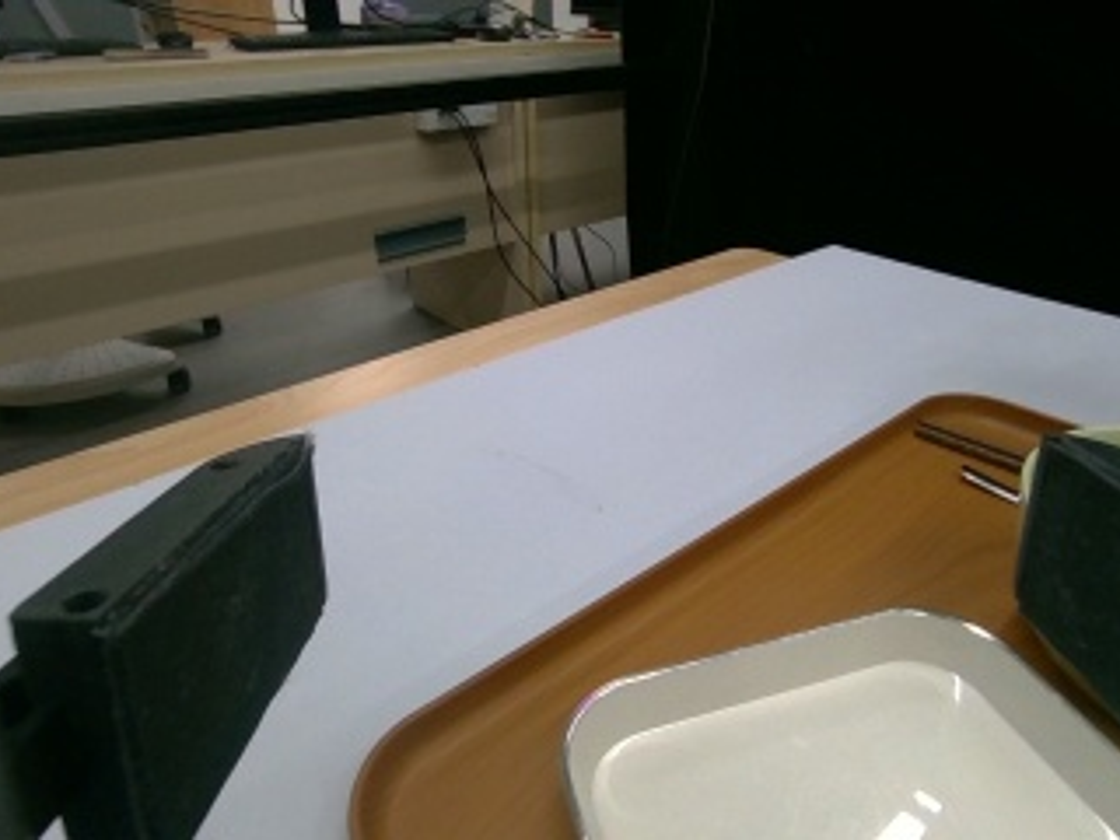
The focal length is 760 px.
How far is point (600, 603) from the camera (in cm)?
27.5
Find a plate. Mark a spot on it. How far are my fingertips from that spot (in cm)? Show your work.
Where the fingertips would meet: at (655, 463), depth ~ 11.2 cm
Plate: at (876, 726), depth ~ 24.0 cm
Ahead = object depth - fingertip depth = 24.0 - 11.2 = 12.8 cm
Right of the fingertips ~ 8.3 cm
Down from the fingertips ~ 9.1 cm
Total distance = sqrt(ahead**2 + right**2 + down**2) = sqrt(12.8**2 + 8.3**2 + 9.1**2) = 17.8 cm
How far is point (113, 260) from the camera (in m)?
1.210
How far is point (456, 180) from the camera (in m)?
1.536
